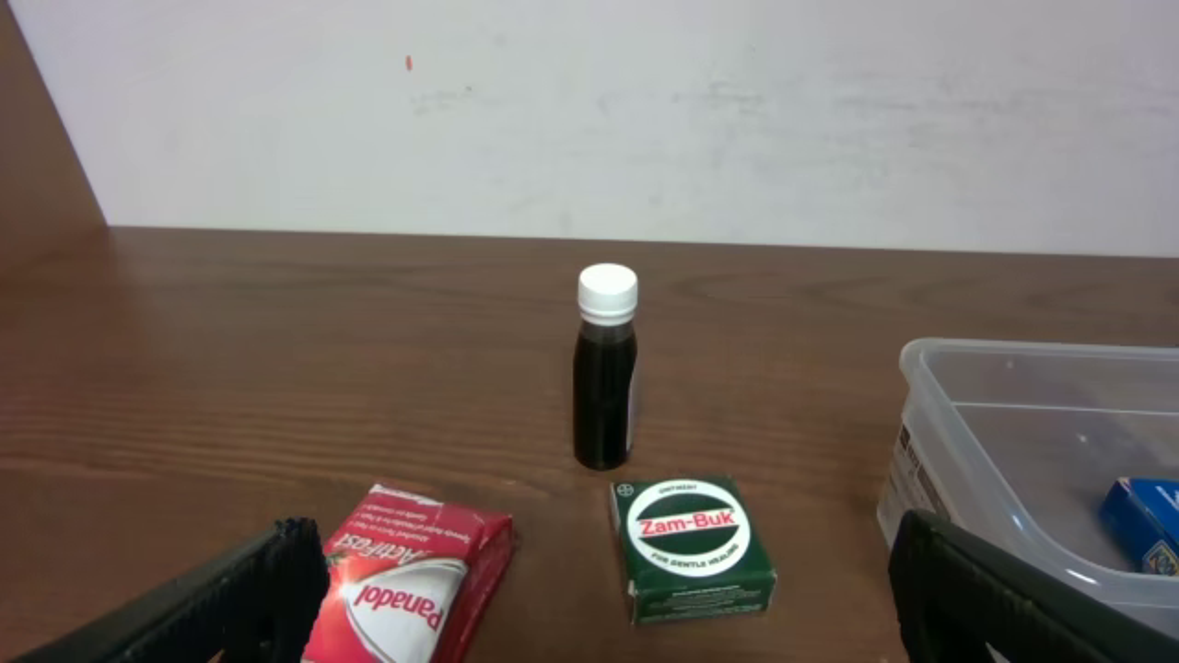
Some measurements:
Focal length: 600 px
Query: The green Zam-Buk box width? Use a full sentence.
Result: The green Zam-Buk box has a width of 6.1cm.
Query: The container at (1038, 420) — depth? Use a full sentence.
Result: Along the camera's viewing axis, the container at (1038, 420) is 28.4cm out.
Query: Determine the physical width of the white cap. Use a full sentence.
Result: The real width of the white cap is roughly 2.8cm.
